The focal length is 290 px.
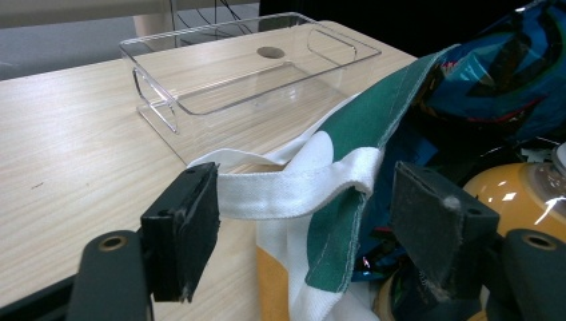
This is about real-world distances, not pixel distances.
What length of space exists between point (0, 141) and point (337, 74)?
34.7 cm

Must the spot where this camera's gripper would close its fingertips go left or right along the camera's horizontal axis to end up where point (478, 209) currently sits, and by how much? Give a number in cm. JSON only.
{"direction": "right", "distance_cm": 3.4}

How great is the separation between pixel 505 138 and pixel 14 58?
2.204 meters

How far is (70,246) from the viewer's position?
8.24 inches

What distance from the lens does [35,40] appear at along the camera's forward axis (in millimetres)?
1743

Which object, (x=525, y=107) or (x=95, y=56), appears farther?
(x=95, y=56)

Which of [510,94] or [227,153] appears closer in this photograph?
[510,94]

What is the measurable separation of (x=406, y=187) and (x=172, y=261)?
6.7cm

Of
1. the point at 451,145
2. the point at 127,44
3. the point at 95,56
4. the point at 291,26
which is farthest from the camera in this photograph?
the point at 95,56

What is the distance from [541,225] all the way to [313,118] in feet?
0.926

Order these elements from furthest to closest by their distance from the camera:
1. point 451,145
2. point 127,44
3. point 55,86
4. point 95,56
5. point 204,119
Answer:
point 95,56 > point 55,86 > point 127,44 > point 204,119 > point 451,145

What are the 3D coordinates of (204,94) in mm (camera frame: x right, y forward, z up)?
(-101, 376, 86)

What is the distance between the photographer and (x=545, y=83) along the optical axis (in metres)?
0.120

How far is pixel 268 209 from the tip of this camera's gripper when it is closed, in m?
0.028

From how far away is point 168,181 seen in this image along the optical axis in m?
0.265

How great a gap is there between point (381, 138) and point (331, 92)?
0.262m

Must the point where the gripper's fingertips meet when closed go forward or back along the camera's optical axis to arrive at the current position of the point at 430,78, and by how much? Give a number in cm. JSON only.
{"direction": "forward", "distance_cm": 3.8}

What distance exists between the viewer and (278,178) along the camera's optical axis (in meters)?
0.133

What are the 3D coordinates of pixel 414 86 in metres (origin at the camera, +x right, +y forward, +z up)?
(0.065, 0.142, 0.037)

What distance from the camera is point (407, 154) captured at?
6.79 inches

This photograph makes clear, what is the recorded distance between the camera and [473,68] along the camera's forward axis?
0.135 m

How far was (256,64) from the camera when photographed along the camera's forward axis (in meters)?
0.458

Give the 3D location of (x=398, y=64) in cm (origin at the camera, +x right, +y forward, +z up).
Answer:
(20.7, 51.8, 17.2)

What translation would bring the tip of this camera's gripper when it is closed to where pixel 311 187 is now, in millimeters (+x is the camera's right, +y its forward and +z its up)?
(3, 13, -4)

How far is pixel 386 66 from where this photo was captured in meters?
0.512

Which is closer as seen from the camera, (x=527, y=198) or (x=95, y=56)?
(x=527, y=198)
